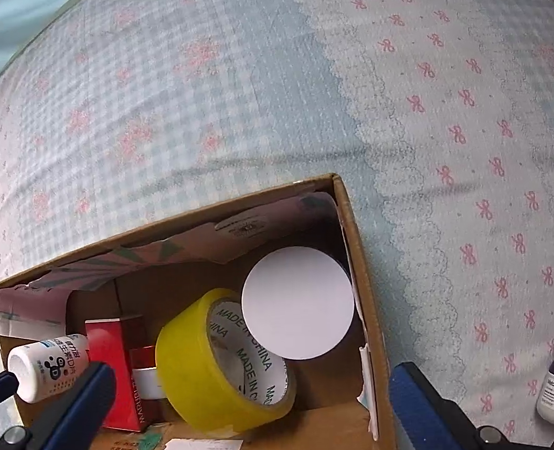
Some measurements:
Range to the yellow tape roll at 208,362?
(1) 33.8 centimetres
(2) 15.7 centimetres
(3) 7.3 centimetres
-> (2)
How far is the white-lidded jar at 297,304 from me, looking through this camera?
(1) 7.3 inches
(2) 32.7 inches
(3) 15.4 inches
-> (1)
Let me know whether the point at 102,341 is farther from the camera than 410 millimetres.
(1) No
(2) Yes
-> (1)
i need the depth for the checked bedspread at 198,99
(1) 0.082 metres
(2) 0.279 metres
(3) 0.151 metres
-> (2)
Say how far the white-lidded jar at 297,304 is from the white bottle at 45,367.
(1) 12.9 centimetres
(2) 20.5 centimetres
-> (2)
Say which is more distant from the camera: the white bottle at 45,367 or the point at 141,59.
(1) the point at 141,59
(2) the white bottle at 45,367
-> (1)
